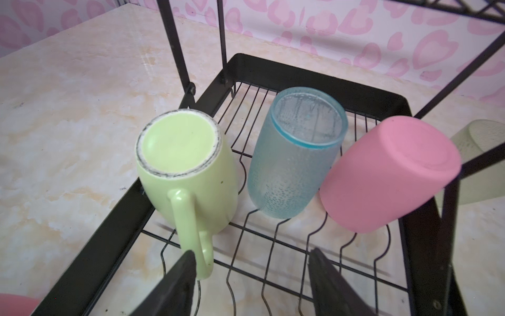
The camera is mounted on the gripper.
Q1. If a crop mistakenly cut the part of the dish rack at 427,231 out of the photo, which half was removed, left or right?
A1. right

Q2. Coming at the pale-green mug at 186,170 from the same side as the pink tumbler at 400,163: is that the left or right in the camera image?
A2. right

Q3. If the pink tumbler at 400,163 were nudged slightly to the right in the image, would the gap between it and the frosted teal tumbler at 304,129 in the photo shrink?
A3. no

Q4. If the pale-green mug at 186,170 were exchanged with the frosted teal tumbler at 304,129, would the pale-green mug at 186,170 have to travel leftward in the camera's view?
A4. no

